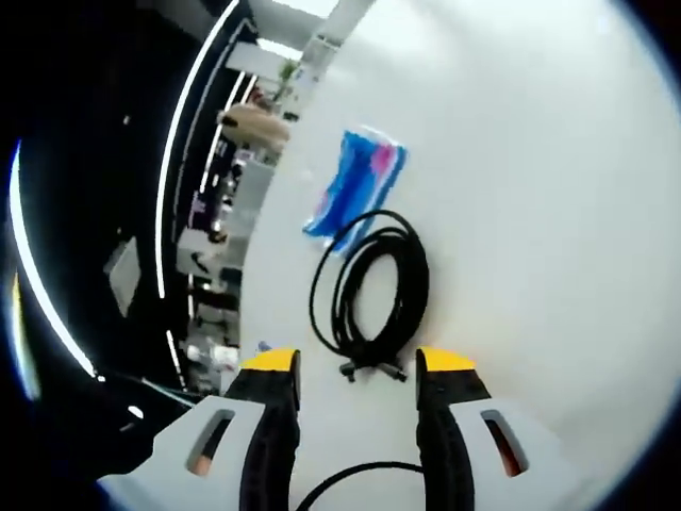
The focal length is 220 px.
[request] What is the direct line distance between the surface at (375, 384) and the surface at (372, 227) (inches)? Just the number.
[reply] 5.4
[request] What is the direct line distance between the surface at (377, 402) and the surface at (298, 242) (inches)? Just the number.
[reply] 11.5
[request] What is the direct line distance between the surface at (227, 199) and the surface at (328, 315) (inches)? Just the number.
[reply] 143.1
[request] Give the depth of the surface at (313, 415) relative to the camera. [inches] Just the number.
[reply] 8.3
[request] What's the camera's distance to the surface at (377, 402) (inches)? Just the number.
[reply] 5.7
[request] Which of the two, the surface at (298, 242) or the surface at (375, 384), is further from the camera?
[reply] surface at (298, 242)
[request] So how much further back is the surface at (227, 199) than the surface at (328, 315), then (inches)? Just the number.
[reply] 114.8
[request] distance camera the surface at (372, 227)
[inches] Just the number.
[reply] 8.1
